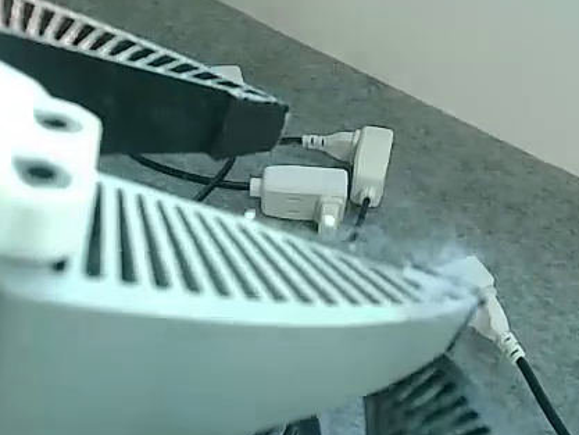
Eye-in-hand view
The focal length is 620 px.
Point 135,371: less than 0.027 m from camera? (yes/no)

no

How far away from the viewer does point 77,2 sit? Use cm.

approximately 48.3 cm

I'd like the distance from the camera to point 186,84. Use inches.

approximately 4.4 in

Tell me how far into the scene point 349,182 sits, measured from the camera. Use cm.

approximately 38.1 cm

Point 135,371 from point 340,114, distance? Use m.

approximately 0.387 m

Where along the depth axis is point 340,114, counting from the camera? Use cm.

approximately 43.4 cm

